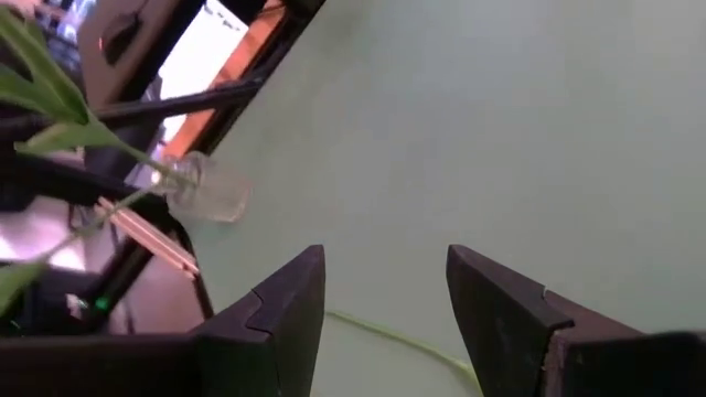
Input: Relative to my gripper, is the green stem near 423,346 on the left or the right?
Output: right
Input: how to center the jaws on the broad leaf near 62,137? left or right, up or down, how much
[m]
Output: left by 0.203, then up by 0.012
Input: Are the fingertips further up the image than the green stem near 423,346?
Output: yes
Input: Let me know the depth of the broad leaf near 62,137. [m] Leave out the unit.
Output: 0.228
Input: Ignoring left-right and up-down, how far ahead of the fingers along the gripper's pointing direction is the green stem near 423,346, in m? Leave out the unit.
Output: 0.120
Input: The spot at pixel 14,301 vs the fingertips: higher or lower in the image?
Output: lower
